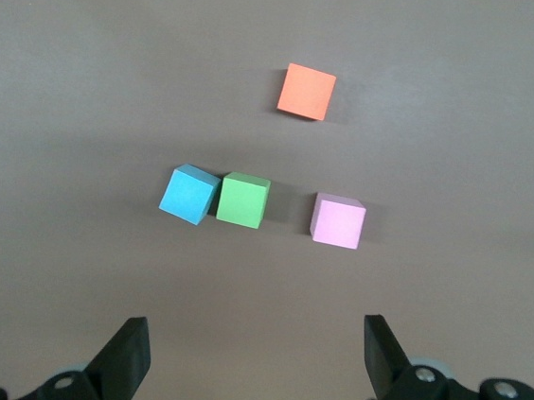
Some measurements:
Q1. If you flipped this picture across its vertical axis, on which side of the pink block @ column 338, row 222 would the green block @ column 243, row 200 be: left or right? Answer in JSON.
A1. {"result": "right"}

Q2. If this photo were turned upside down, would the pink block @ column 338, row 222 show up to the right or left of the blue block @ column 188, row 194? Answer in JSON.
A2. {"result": "left"}

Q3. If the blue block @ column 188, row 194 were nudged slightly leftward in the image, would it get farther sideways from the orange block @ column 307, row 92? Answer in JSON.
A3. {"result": "yes"}

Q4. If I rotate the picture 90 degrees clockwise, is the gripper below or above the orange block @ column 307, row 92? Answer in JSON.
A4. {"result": "above"}

